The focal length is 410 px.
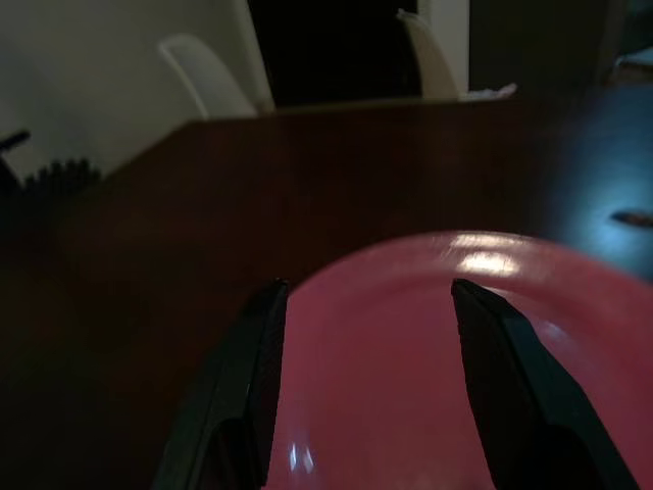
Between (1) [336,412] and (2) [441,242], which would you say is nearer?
(1) [336,412]

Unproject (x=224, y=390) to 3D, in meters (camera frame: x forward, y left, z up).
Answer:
(0.069, 0.017, -0.025)

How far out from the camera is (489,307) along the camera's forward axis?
88mm

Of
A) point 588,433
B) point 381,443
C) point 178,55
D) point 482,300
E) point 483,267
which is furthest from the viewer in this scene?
point 178,55

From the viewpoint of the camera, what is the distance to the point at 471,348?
9.4cm

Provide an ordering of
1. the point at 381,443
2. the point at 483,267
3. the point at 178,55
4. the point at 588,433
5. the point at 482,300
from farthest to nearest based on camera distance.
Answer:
1. the point at 178,55
2. the point at 483,267
3. the point at 381,443
4. the point at 482,300
5. the point at 588,433

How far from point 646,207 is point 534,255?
0.351ft

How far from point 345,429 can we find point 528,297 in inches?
4.37

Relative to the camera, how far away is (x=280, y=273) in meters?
0.270

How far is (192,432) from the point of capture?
2.52 inches

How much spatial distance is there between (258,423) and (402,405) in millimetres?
116

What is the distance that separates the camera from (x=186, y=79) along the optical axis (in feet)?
3.232

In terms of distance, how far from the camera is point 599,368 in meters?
0.170

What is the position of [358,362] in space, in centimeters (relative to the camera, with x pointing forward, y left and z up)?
(19.6, -1.5, -5.8)

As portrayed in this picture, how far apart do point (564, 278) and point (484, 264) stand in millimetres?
39

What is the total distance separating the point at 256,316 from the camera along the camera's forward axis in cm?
8.6

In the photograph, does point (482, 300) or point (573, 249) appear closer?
point (482, 300)

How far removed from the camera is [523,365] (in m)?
0.073

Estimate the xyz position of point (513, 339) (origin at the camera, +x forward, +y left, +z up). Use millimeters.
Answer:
(78, -35, -19)

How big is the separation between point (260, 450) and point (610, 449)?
5.5cm

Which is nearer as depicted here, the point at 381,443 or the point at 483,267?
the point at 381,443

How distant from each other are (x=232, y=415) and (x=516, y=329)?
5.6 cm

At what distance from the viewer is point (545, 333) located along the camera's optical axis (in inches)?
7.45
